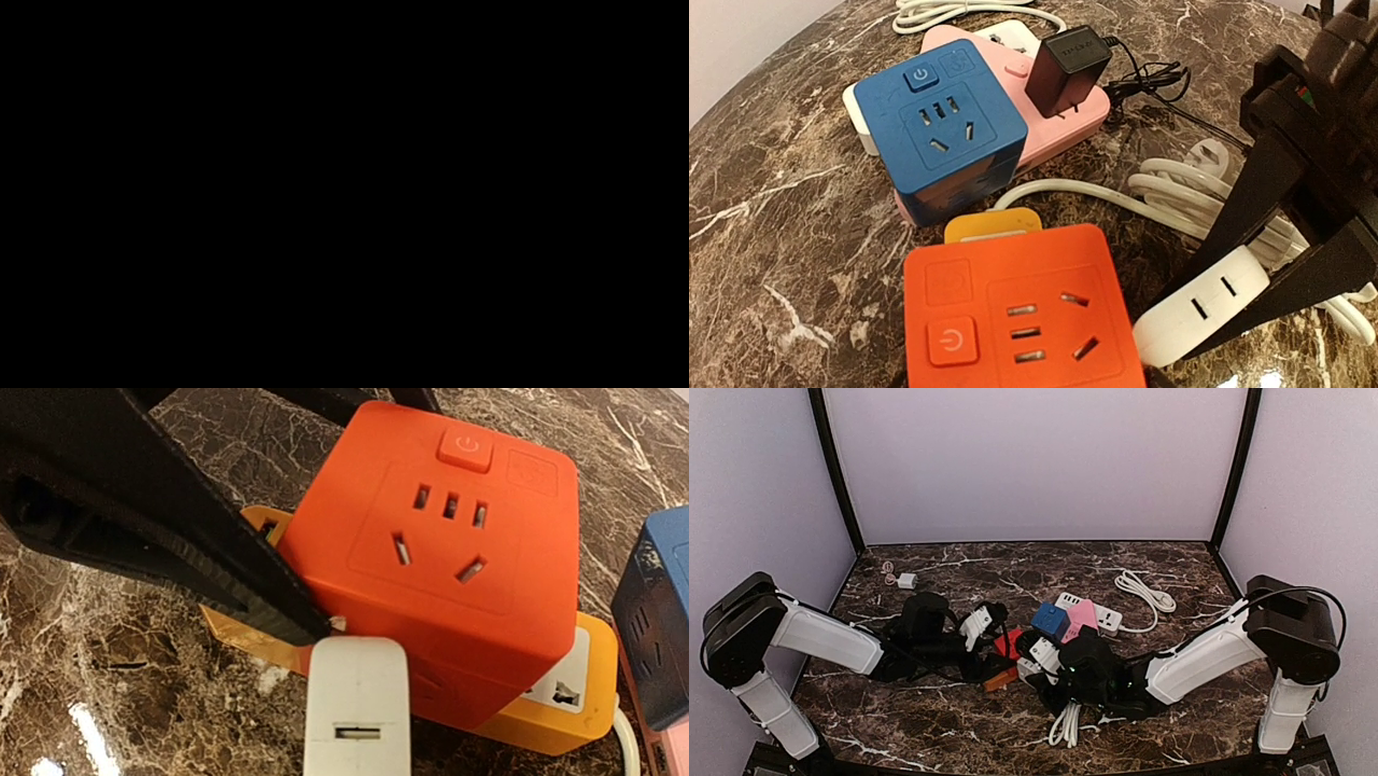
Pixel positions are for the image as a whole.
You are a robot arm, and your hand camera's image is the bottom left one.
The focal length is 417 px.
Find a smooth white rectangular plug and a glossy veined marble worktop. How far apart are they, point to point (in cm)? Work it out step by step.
Smooth white rectangular plug: at (357, 747), depth: about 6.0 cm
Glossy veined marble worktop: at (123, 699), depth: about 14.4 cm
Difference across the image: about 9.5 cm
Depth difference = 14.4 - 6.0 = 8.4 cm
Straight-line distance = sqrt(difference across the image^2 + depth difference^2) = sqrt(9.5^2 + 8.4^2) = 12.7 cm
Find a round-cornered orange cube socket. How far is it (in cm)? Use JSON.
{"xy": [451, 552], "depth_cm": 7.7}
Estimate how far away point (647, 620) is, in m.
0.12
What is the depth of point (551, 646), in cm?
6.7
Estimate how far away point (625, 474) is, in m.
0.24
